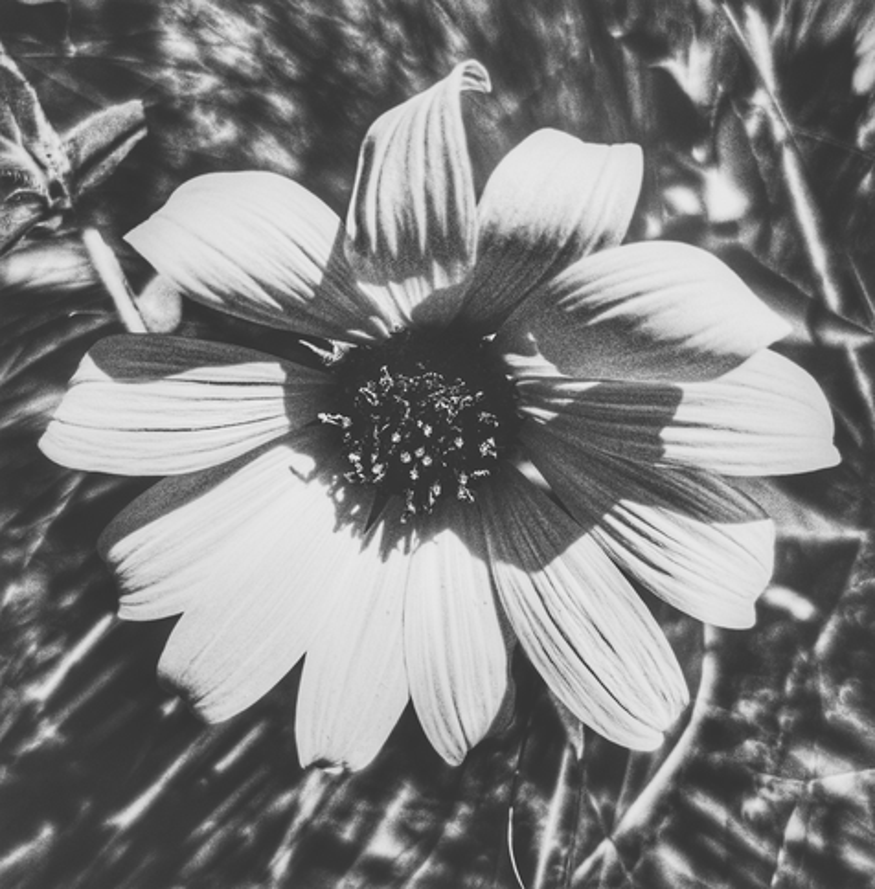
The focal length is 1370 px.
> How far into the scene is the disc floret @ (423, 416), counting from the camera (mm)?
It's roughly 131 mm from the lens.
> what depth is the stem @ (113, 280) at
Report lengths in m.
The camera is 0.141 m from the stem @ (113, 280).
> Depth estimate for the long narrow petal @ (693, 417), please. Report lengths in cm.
It's 12.0 cm away.
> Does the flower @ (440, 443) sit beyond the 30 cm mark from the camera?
no
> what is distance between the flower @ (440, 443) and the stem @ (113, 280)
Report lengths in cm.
approx 3.8 cm
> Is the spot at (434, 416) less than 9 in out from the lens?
yes
